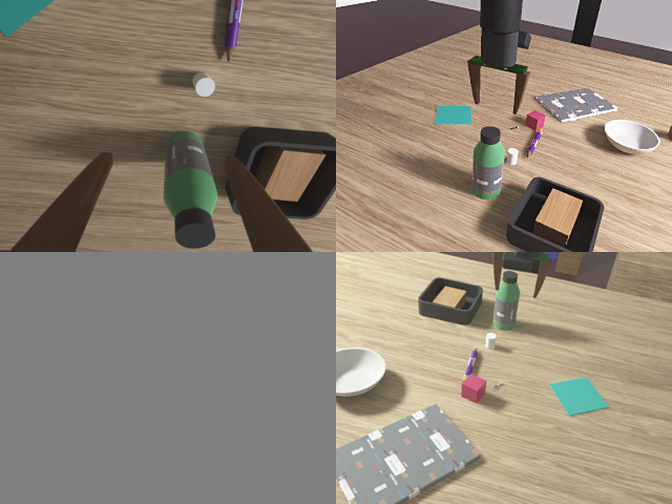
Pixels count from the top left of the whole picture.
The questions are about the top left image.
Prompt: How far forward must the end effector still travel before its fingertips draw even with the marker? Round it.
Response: 0.11 m

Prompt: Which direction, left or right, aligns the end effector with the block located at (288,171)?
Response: right

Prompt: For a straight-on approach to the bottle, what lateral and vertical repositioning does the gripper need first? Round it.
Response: 0.02 m right, then 0.05 m down

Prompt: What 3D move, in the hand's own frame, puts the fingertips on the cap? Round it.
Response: 0.03 m right, then 0.02 m up, then 0.09 m forward

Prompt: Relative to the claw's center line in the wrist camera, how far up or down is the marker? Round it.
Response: 0.07 m up

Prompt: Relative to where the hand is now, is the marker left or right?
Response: right

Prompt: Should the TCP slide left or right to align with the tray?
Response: right

